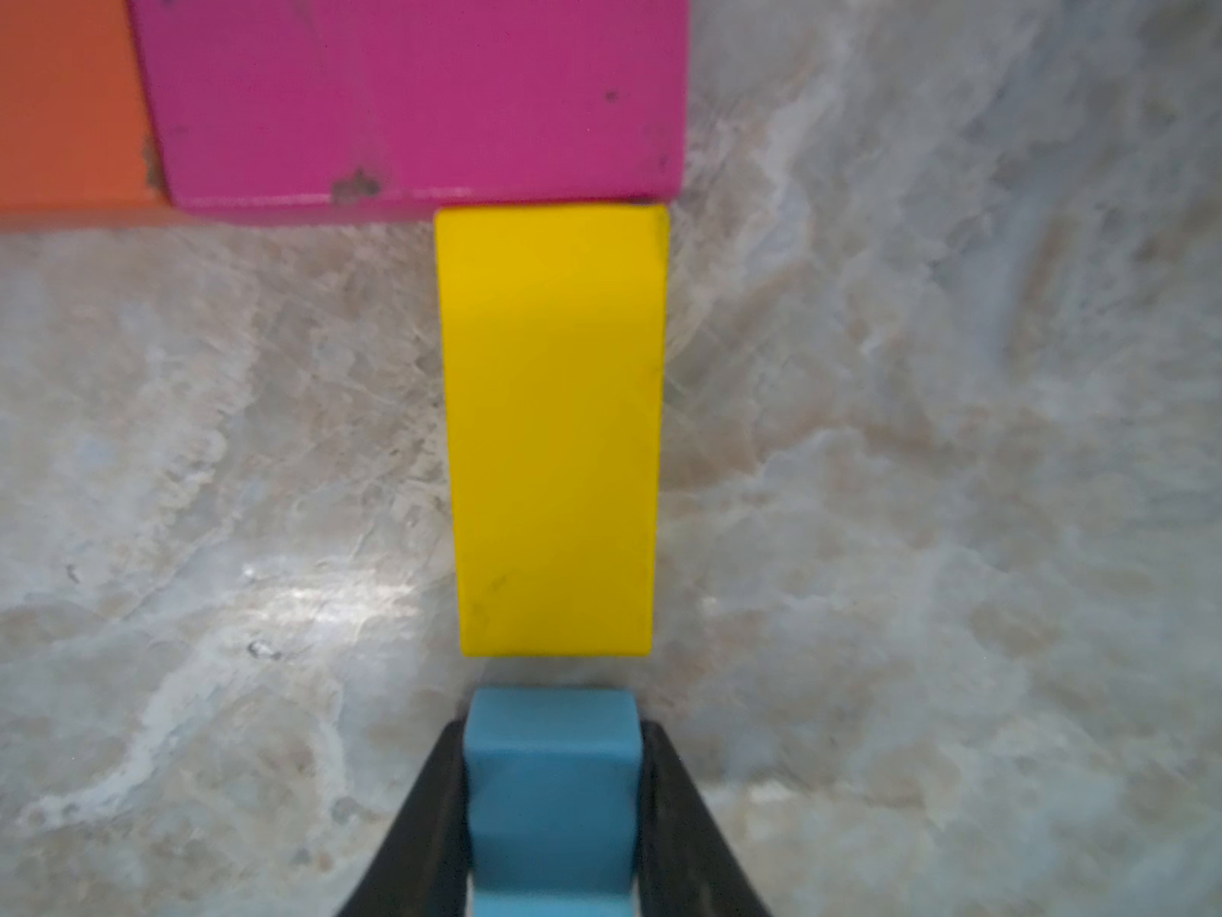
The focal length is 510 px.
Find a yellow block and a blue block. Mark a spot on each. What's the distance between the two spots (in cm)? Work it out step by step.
Yellow block: at (548, 275), depth ≈ 6.4 cm
Blue block: at (554, 743), depth ≈ 8.0 cm
Offset across the image ≈ 6.3 cm
Depth offset = 8.0 - 6.4 = 1.6 cm
Total distance = √(offset across the image² + depth offset²) = √(6.3² + 1.6²) = 6.5 cm
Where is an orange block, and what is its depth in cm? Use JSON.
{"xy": [9, 138], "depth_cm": 6.1}
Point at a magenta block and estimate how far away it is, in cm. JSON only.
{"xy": [330, 109], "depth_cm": 6.1}
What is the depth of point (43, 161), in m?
0.06
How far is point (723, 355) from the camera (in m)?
0.08
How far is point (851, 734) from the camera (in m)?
0.10
